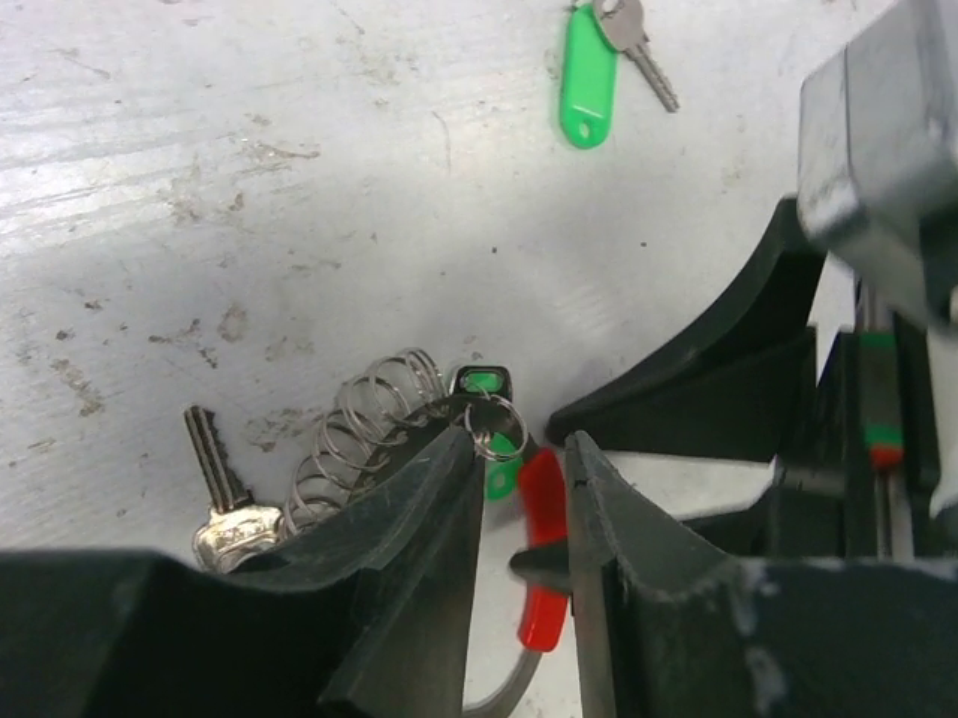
Horizontally, the gripper falls on this side of the bare silver key at (x=630, y=30) in the photo: left
From the green-tagged key at (x=590, y=56), the jaws are off to the left as seen in the photo.
